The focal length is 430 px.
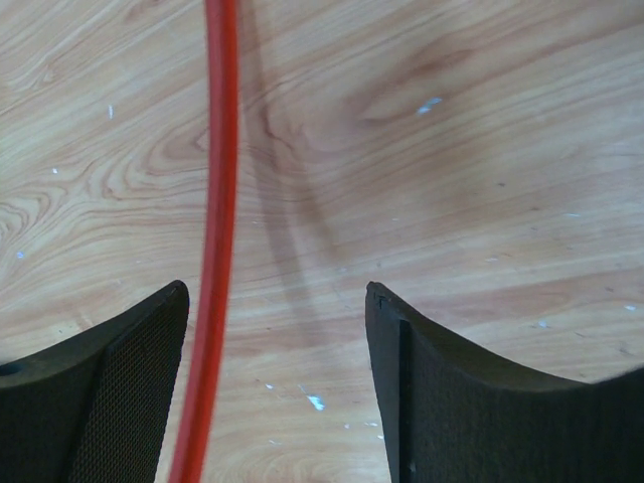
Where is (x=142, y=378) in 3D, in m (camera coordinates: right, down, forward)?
(-0.043, 0.033, 0.102)

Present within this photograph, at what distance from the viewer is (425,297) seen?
19.3 cm

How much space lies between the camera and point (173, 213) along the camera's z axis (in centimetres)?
23.0

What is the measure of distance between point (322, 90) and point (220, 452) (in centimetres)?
23.2

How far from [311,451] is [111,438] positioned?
18.5 cm

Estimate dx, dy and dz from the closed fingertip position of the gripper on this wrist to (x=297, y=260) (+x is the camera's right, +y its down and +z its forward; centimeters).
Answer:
(0.3, -1.0, 6.3)

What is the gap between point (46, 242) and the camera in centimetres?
27.9

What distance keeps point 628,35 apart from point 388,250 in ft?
0.36

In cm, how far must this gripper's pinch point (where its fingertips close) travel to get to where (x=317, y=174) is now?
6.7

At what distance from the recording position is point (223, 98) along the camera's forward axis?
196 mm

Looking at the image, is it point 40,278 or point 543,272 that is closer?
point 543,272

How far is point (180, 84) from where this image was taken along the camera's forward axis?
0.669 feet

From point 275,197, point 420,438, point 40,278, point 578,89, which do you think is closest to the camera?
point 420,438

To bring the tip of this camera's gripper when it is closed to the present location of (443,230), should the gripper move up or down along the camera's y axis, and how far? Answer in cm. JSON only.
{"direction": "up", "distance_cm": 2.3}

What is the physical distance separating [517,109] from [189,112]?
144 millimetres

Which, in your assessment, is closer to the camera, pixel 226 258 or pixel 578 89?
pixel 578 89

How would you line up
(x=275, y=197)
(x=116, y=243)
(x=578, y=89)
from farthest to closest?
(x=116, y=243)
(x=275, y=197)
(x=578, y=89)

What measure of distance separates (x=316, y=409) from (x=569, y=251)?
147 millimetres

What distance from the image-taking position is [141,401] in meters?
0.10

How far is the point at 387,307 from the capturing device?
0.12 metres

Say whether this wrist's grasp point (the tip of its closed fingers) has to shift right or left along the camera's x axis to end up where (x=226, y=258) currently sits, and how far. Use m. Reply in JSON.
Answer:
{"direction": "left", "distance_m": 0.034}

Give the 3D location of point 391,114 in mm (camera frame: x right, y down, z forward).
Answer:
(28, -51, 174)

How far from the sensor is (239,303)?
23.3cm

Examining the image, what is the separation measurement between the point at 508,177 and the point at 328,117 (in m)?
0.07

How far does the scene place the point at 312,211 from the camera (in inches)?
7.87

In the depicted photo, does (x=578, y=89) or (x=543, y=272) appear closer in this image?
(x=578, y=89)

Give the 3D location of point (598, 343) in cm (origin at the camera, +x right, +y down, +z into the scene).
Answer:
(10.7, 4.0, 17.3)
